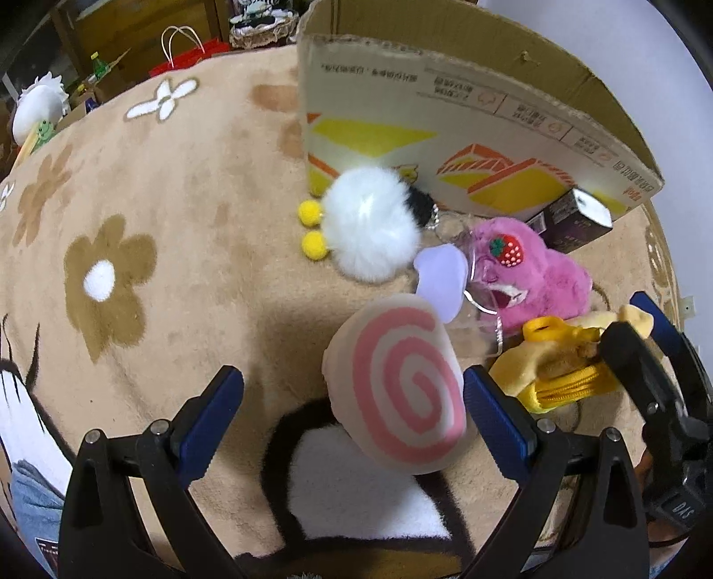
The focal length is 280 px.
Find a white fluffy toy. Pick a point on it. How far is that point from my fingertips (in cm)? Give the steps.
Where the fingertips would meet: pixel (352, 362), depth ≈ 13.1 cm
White fluffy toy: pixel (372, 216), depth ≈ 12.7 cm
Forward = object depth − fingertip depth = 12.7 − 13.1 = -0.4 cm
Right of the fingertips ≈ 1.0 cm
Down from the fingertips ≈ -7.0 cm
Total distance = √(forward² + right² + down²) = √((-0.4)² + 1.0² + (-7.0)²) = 7.1 cm
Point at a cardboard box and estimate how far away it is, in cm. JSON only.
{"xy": [446, 93], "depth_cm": 8.3}
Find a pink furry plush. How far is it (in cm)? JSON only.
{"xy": [533, 280], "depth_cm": 13.0}
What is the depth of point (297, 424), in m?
0.14
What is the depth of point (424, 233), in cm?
17.3
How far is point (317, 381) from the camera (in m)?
0.14
